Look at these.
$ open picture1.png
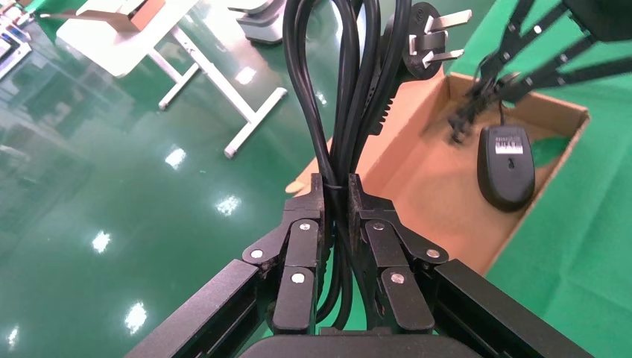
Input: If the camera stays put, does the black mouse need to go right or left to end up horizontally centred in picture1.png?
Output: Left
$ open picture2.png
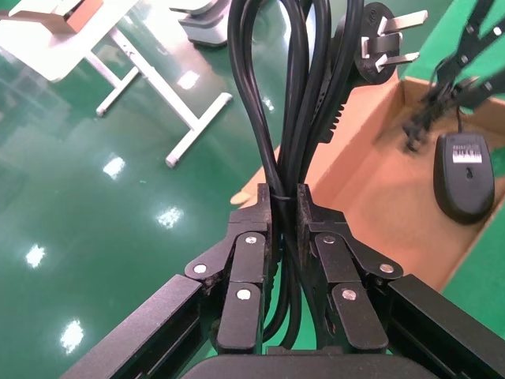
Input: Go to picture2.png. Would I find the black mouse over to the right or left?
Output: Right
